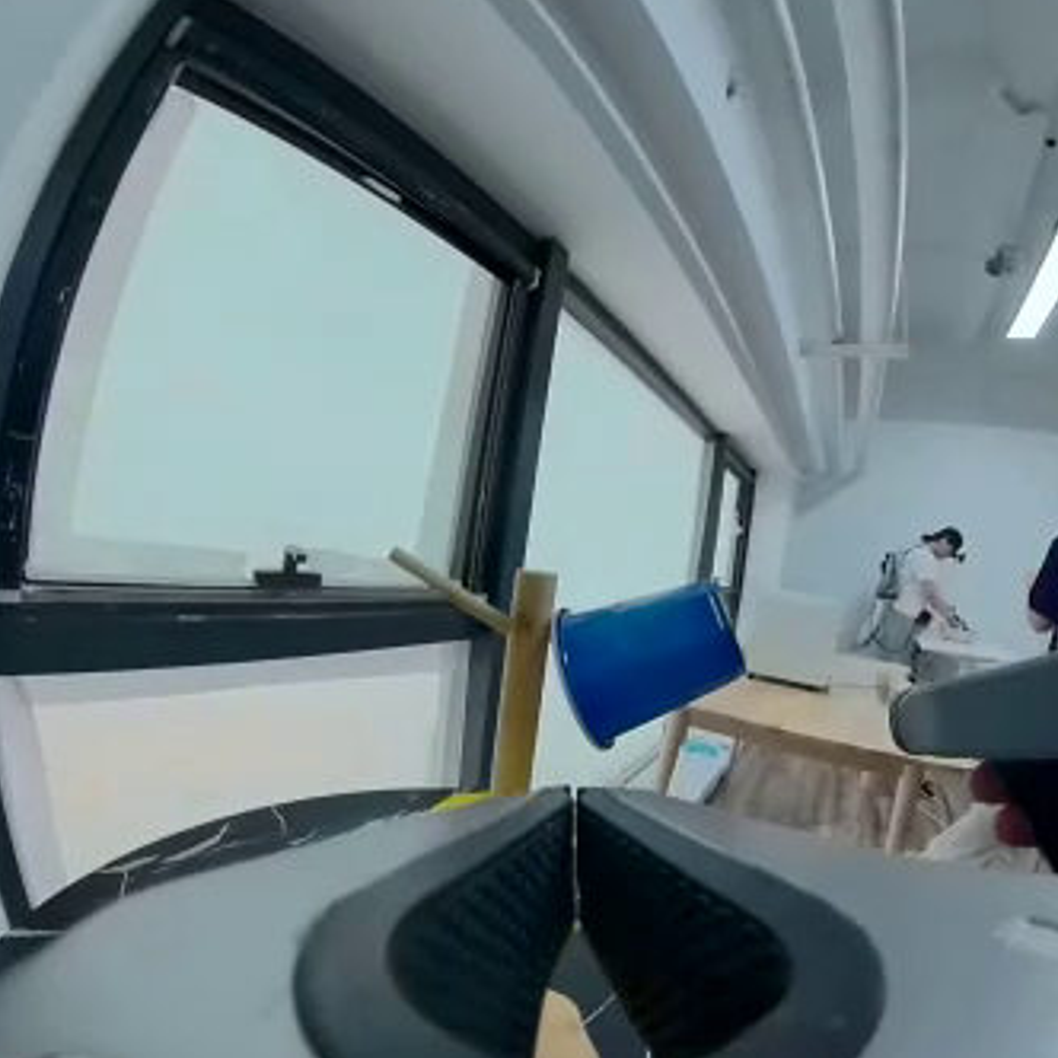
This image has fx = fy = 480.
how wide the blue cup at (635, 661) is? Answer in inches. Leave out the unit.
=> 2.1
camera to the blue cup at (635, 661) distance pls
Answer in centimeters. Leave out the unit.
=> 20.3
